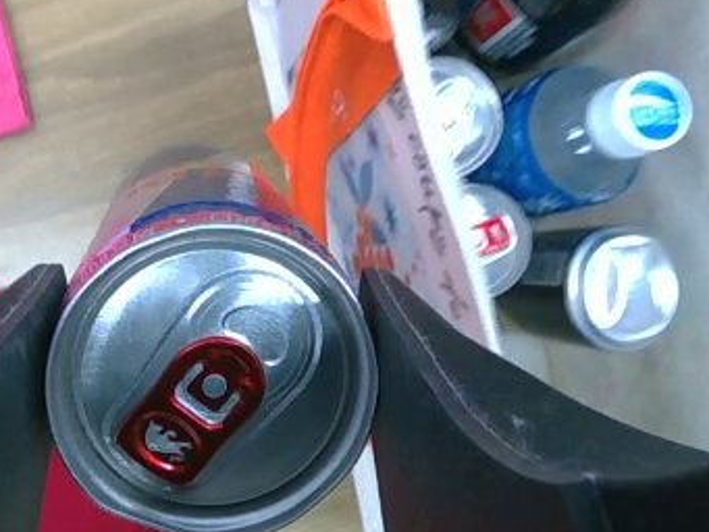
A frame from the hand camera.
Does the bottle at [581, 123] measure wider than 3 centimeters across?
A: No B: Yes
B: Yes
Quick check: how far is the bottle at [581, 123] from the silver red-tabbed drink can at [211, 366]?
A: 54.7 centimeters B: 26.2 centimeters C: 12.5 centimeters
B: 26.2 centimeters
How much distance separates the camera from the beverage at [593, 285]?
A: 23.7 centimeters B: 10.6 centimeters C: 35.5 centimeters D: 15.9 centimeters
C: 35.5 centimeters
